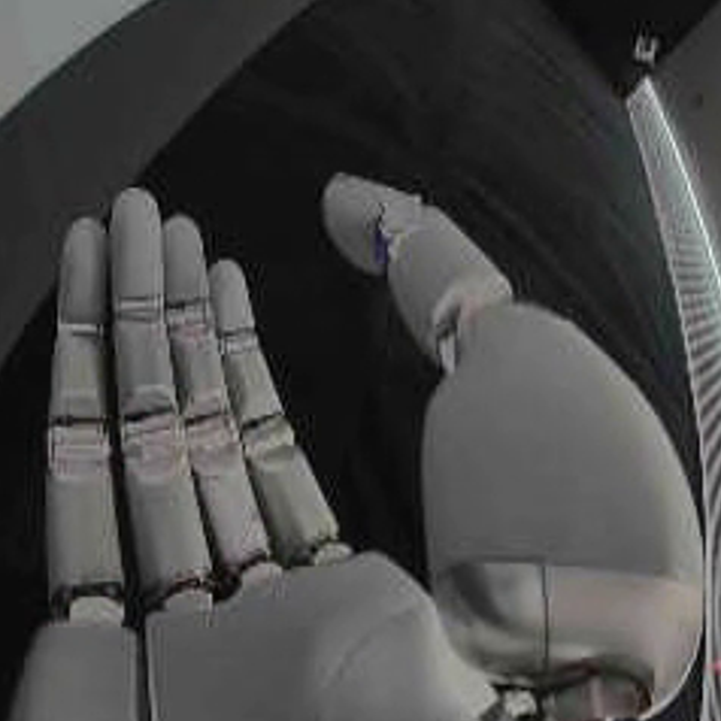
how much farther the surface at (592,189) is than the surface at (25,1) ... 1.4 meters
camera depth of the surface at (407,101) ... 1.1 meters
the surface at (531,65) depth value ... 1.7 meters
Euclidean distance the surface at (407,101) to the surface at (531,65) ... 1.0 meters
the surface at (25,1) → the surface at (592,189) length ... 1.9 meters
